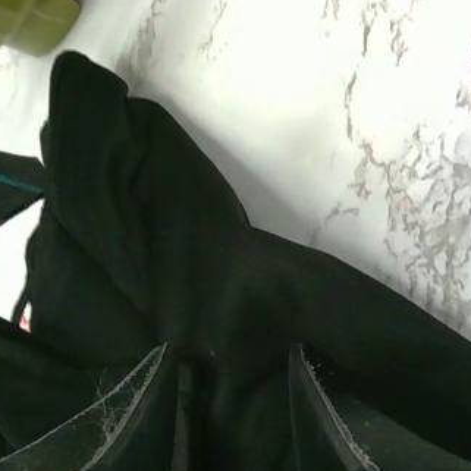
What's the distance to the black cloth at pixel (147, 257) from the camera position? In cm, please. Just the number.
20.2
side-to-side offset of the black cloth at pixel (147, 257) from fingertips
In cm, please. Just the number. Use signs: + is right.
-3.1
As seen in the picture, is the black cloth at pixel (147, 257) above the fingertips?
yes
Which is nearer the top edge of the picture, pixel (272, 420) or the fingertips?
the fingertips
